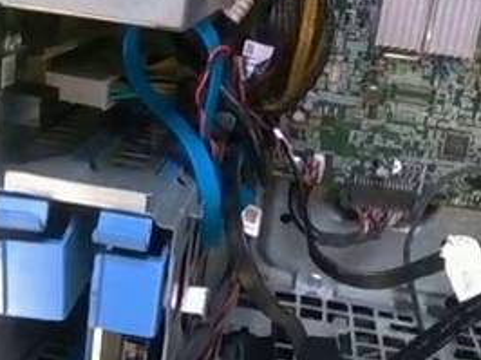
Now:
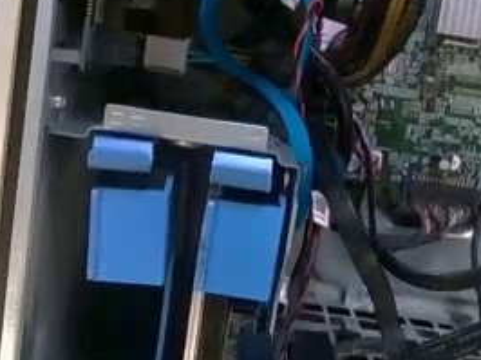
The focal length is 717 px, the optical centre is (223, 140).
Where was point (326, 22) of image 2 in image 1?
[255, 46]
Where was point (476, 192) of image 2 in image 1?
[416, 195]
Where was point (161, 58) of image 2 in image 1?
[84, 98]
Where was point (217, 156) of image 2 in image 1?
[103, 216]
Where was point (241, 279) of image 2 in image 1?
[128, 320]
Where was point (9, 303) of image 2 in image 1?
out of view
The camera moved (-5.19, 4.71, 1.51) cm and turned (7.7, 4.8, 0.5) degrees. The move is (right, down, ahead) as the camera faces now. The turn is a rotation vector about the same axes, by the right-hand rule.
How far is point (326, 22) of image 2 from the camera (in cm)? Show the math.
In image 1: (255, 46)
Lens distortion: small
With the camera's turn undone = (255, 46) rotated by (-7.7, -4.8, -0.5) degrees = (194, 143)
Parallax in x = 194 - 326 = -132 px
Pixels from centre = 194 - 223 = -29 px
Depth = (focal length * move right - pixels from centre * move ahead) / parallax = (717 * (-5.19) - (-29) * 1.51) / (-132) = (-3721.23 - (-43.79)) / (-132) = -3677.44 / (-132) = 27.9 cm
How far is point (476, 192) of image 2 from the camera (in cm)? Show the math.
In image 1: (416, 195)
Lens distortion: small
With the camera's turn undone = (416, 195) rotated by (-7.7, -4.8, -0.5) degrees = (357, 290)
Parallax in x = 357 - 476 = -119 px
Pixels from centre = 357 - 223 = 134 px
Depth = (focal length * move right - pixels from centre * move ahead) / parallax = (717 * (-5.19) - 134 * 1.51) / (-119) = (-3721.23 - 202.34) / (-119) = -3923.57 / (-119) = 33.0 cm
